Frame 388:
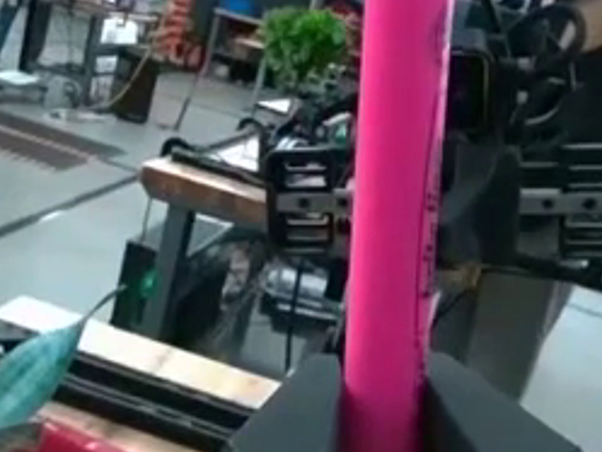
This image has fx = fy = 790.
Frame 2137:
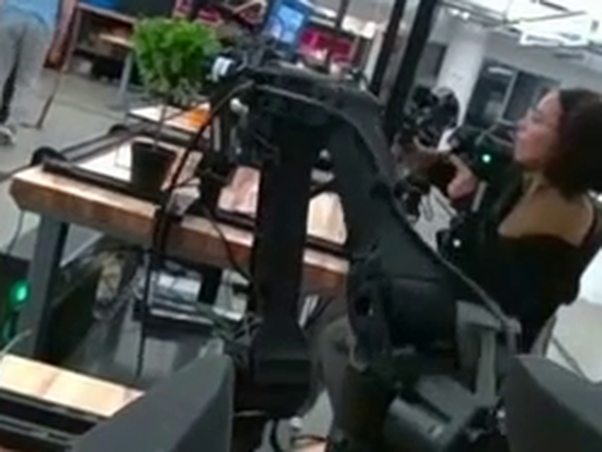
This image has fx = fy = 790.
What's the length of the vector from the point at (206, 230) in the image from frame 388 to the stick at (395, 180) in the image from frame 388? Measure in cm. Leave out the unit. 200.0
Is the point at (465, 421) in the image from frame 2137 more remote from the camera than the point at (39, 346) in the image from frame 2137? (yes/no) No.
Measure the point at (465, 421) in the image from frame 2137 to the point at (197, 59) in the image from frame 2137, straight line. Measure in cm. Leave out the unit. 154.6
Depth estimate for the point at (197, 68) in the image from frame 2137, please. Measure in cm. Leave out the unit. 196.3
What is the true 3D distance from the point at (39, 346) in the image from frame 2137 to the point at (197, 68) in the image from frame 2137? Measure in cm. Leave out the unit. 78.7
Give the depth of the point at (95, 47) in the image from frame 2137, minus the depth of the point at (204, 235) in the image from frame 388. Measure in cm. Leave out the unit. 328.9
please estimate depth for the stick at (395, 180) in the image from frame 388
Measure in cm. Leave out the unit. 8.9
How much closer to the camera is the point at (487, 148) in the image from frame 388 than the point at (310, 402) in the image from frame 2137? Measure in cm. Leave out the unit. 38.1
